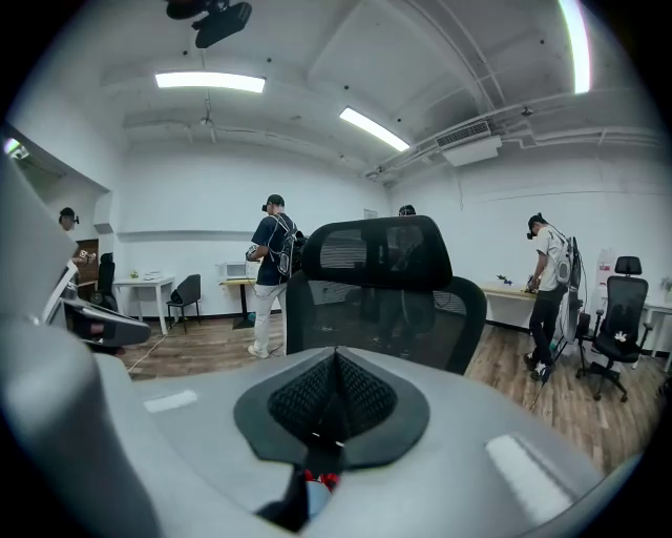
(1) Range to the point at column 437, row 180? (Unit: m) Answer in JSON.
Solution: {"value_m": 2.80}
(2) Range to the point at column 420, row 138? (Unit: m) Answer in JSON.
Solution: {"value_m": 2.35}
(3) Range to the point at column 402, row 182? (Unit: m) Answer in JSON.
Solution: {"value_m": 3.54}
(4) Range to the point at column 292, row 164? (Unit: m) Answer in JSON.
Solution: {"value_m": 2.63}
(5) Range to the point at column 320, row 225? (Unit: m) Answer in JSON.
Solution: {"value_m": 3.08}
